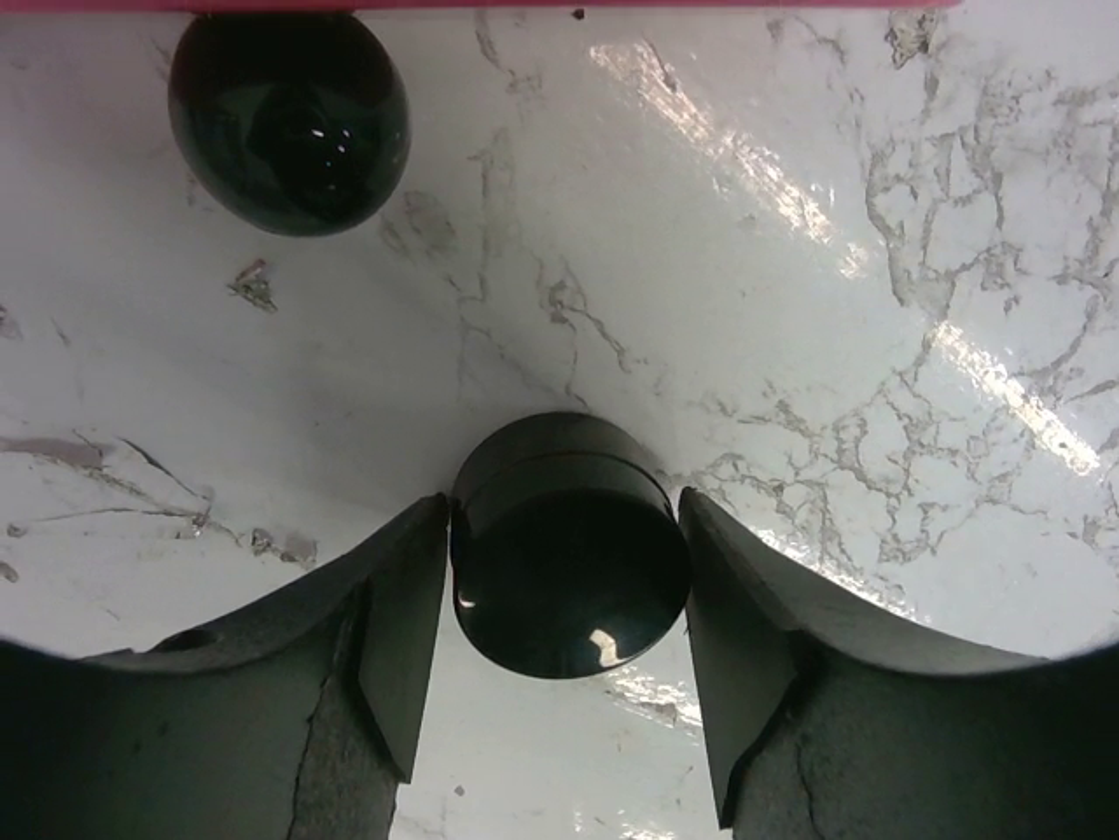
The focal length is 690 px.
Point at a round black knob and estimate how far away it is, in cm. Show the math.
Position in the image: (289, 105)
Edge pixels: (172, 125), (408, 125)
Size in pixels = 408 - 172 = 236 px
True size: about 3.0 cm
Distance = focal length * true size / size in pixels = 690 * 3.0 / 236 = 8.8 cm
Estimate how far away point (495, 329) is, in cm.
13.6
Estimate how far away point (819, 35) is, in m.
0.121
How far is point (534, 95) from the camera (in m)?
0.118
